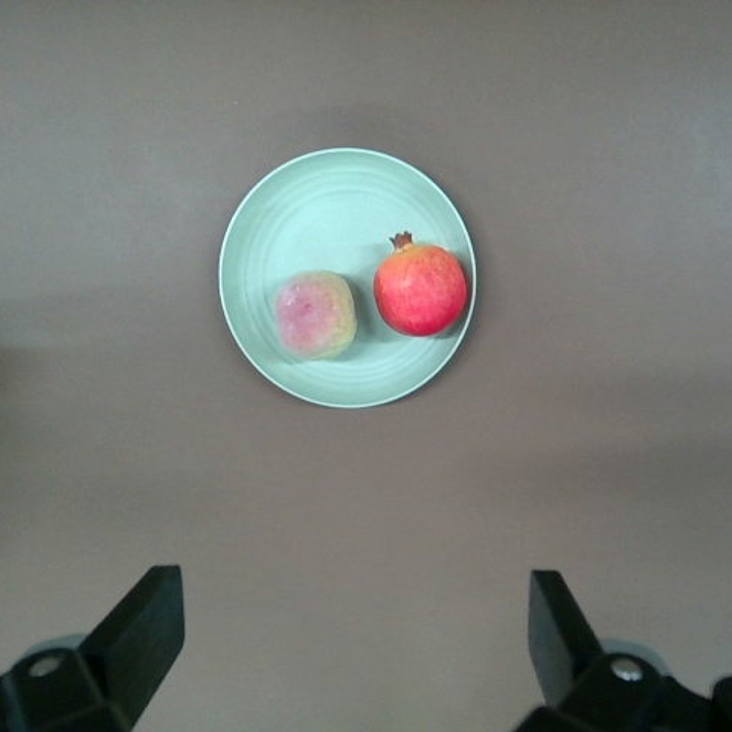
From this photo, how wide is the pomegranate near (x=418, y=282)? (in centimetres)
About 7.6 cm across.
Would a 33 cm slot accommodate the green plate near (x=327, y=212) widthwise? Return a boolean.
True
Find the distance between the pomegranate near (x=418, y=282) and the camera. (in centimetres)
Around 46.6 cm.
